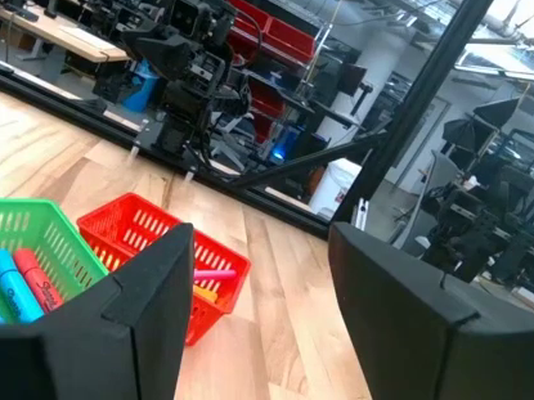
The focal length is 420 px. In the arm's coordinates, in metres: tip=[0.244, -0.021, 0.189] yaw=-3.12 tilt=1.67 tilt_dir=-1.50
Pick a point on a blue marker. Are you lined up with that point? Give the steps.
Blue marker: pixel (22, 301)
Where the gripper would land, going straight down: below the image
Offset right in the image ≈ -0.084 m
Offset up in the image ≈ 0.163 m
Image right, in the arm's axes = (cos(yaw), sin(yaw)) = (cos(-3.12), sin(-3.12)) = (-1.000, -0.022)
Image up, in the arm's axes = (-sin(yaw), cos(yaw)) = (0.022, -1.000)
Move = offset right * image right + offset up * image up = -0.084 * (-1.000, -0.022) + 0.163 * (0.022, -1.000) = (0.088, -0.161) m
Goal = tip + move = (0.244, -0.021) + (0.088, -0.161) = (0.332, -0.182) m
Distance to move = sqrt(0.088^2 + (-0.161)^2) = 0.183 m
Lined up (within 0.02 m)? 0.183 >= 0.02, so no
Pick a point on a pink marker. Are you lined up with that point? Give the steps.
Pink marker: pixel (211, 273)
Where the gripper would land, going straight down: below the image
Offset right in the image ≈ 0.051 m
Offset up in the image ≈ 0.292 m
Image right, in the arm's axes = (cos(yaw), sin(yaw)) = (cos(-3.12), sin(-3.12)) = (-1.000, -0.022)
Image up, in the arm's axes = (-sin(yaw), cos(yaw)) = (0.022, -1.000)
Move = offset right * image right + offset up * image up = 0.051 * (-1.000, -0.022) + 0.292 * (0.022, -1.000) = (-0.045, -0.293) m
Goal = tip + move = (0.244, -0.021) + (-0.045, -0.293) = (0.199, -0.314) m
Distance to move = sqrt((-0.045)^2 + (-0.293)^2) = 0.296 m
Lined up (within 0.02 m)? 0.296 >= 0.02, so no
